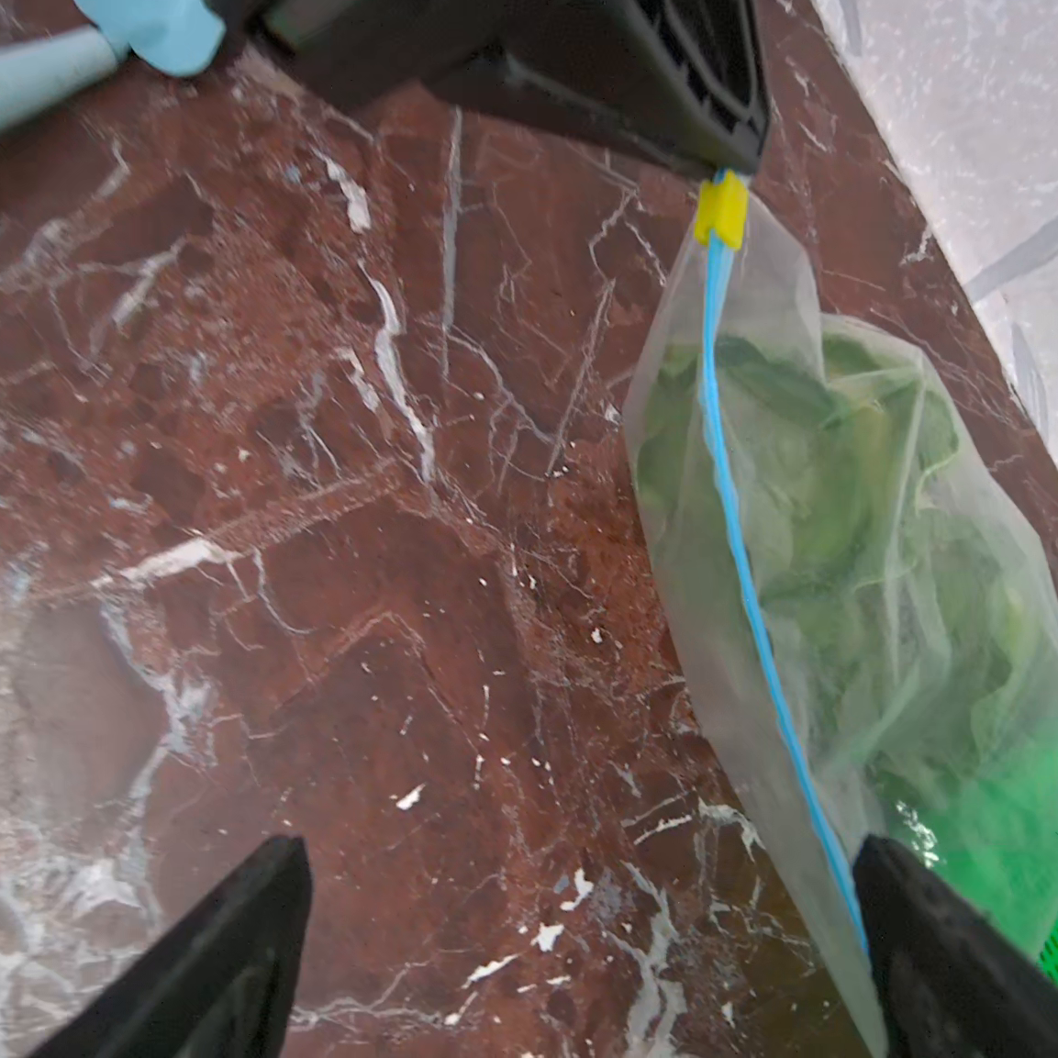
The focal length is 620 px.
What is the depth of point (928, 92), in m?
0.542
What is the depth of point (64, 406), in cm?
27.4
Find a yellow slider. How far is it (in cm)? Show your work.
Position in the image: (719, 209)
Endpoints: (718, 236), (730, 171)
Size in pixels = √((730 - 718)² + (236 - 171)²) = 66 px
Physical size ≈ 1.4 cm
Depth = focal length · physical size / size in pixels = 620 · 1.4 / 66 = 13.2 cm
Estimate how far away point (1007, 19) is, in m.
0.480
